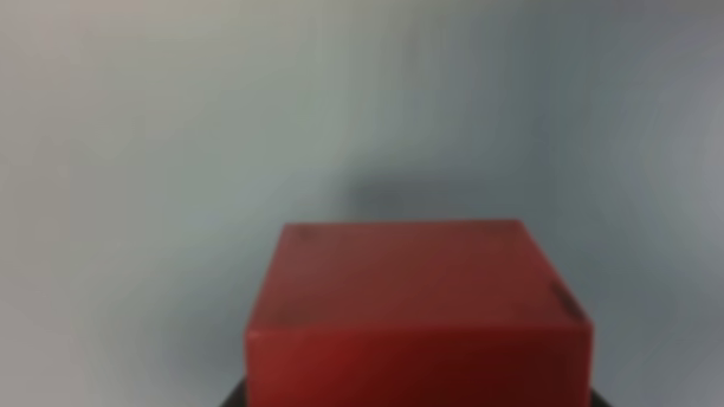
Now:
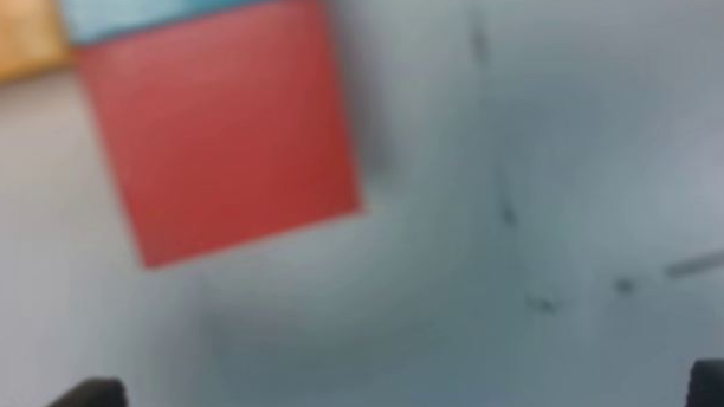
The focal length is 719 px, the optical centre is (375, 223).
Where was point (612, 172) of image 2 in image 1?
out of view
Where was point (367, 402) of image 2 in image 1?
[568, 222]
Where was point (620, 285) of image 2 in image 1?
out of view
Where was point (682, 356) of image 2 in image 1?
out of view
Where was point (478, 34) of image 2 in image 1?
out of view
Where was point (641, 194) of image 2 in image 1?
out of view
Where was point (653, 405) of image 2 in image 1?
out of view
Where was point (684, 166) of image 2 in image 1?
out of view
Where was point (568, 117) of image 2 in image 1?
out of view
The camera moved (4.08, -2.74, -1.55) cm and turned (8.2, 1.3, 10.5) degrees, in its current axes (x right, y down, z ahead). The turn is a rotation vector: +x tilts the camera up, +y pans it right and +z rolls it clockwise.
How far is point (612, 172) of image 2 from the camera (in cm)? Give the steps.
Match in image 1: out of view, so can't triangulate
Depth ≈ 16.3 cm
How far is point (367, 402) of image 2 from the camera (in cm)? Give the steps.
Match in image 1: (568, 222)
Lens distortion: small
Corrected for the turn = (568, 222) rotated by (-8.2, -1.3, -10.5) degrees = (558, 291)
Disparity in x = 558 − 367 = 191 px
Pixels from centre = 558 − 375 = 183 px
Depth = (focal length × move right − pixels from centre × move ahead) / disparity = (719 × 4.08 − 183 × (-1.55)) / 191 = (2933.52 − (-283.65)) / 191 = 3217.17 / 191 = 16.8 cm
